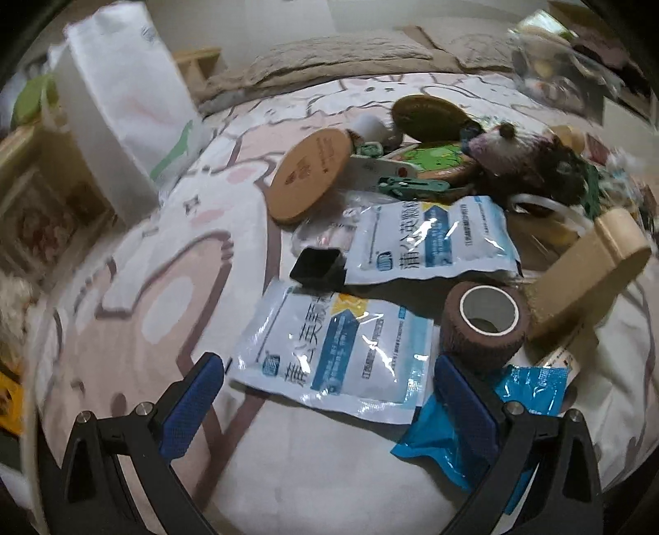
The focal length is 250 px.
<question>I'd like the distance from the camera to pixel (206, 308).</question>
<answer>16.5 cm or so.</answer>
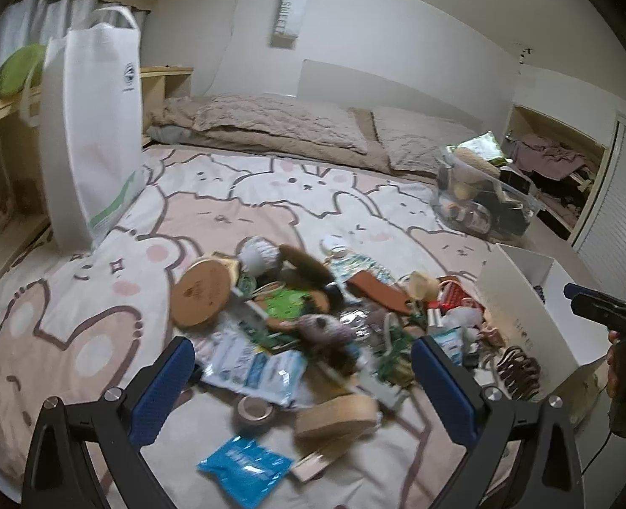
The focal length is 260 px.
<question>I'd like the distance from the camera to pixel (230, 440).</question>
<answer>19.0 cm or so.</answer>
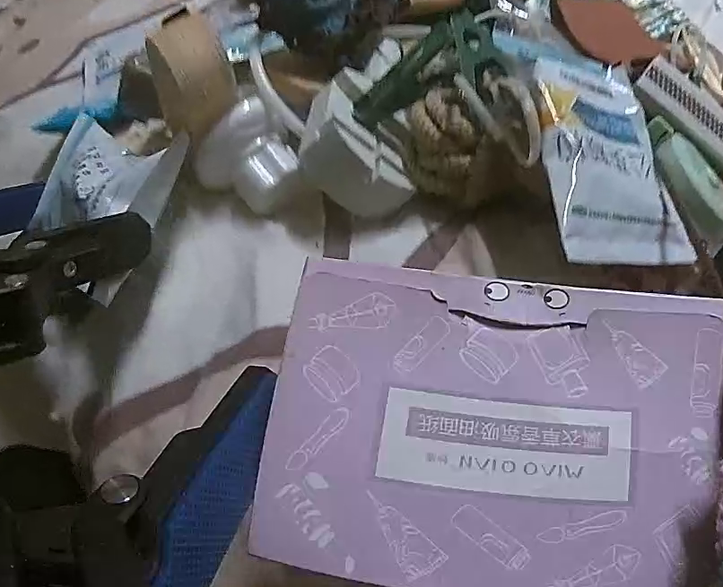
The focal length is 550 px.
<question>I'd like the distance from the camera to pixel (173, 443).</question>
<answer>9.5 cm or so.</answer>
